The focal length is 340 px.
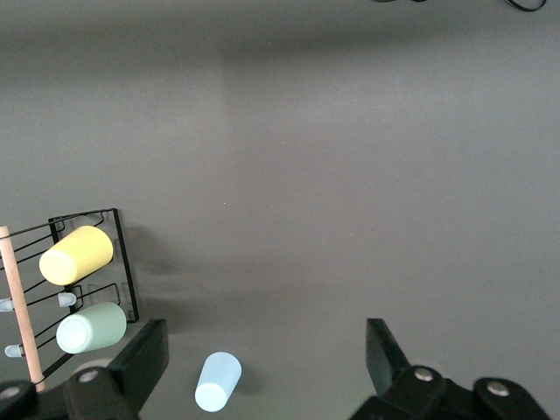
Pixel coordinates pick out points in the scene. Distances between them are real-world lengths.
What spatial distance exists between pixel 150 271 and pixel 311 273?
1.007 ft

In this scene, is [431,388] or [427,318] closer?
[431,388]

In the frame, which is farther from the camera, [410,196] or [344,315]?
[344,315]

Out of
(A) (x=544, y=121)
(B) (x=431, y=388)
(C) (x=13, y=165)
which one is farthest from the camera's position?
(C) (x=13, y=165)

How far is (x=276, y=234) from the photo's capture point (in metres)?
0.613

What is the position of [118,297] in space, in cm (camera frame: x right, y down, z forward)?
(-32.0, 16.9, 65.7)

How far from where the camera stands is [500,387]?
9.5 cm

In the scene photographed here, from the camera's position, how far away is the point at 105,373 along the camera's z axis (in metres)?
0.109

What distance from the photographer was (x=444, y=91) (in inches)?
21.72

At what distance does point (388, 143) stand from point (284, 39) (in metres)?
0.245

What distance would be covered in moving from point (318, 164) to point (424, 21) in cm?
28.1

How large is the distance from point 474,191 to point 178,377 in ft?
2.168

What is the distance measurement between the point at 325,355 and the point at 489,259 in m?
0.347

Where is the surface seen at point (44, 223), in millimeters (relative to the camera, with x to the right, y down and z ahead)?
(-456, 23, 642)

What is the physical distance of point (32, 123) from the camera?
1.999 ft

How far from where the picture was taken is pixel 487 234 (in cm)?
58.6

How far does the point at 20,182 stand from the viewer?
0.631m

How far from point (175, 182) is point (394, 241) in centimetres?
40.5

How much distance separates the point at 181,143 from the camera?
1.956ft

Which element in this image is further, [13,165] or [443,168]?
[13,165]

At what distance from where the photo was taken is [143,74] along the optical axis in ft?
1.906

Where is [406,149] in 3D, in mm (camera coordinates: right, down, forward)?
(210, -105, 571)

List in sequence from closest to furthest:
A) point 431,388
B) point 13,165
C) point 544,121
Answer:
1. point 431,388
2. point 544,121
3. point 13,165
